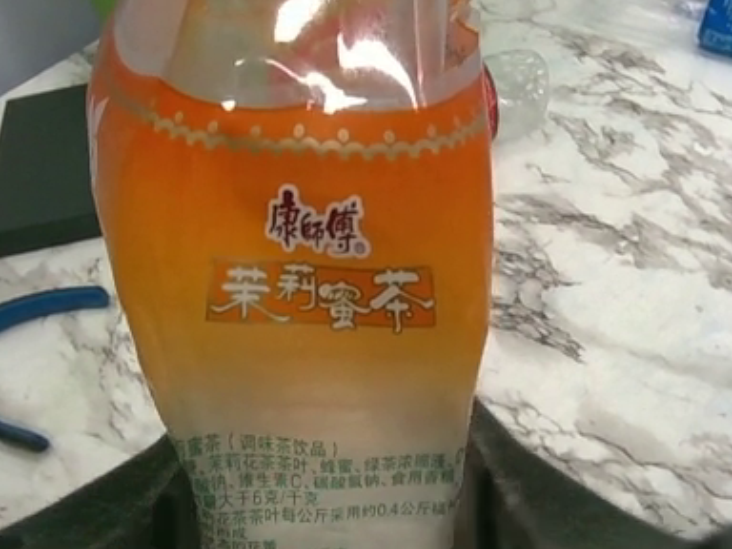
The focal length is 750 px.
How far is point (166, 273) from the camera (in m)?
0.085
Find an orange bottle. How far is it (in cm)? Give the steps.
Pixel: (290, 121)
Endpoints: (117, 281), (491, 248)
Span in pixels = √((491 − 117)² + (281 − 248)²) = 375 px
Real span ≈ 4.4 cm
Distance from the camera = focal length × real span ÷ span in pixels = 750 × 4.4 ÷ 375 = 8.8 cm
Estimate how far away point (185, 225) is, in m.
0.083
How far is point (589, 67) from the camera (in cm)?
59.5
